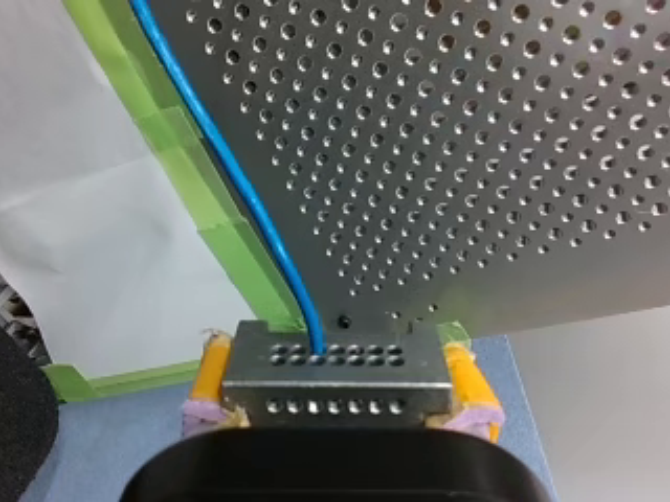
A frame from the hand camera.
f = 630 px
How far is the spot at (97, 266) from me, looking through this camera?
54 cm.
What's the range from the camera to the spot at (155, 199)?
47 cm.
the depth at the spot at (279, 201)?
44 cm.
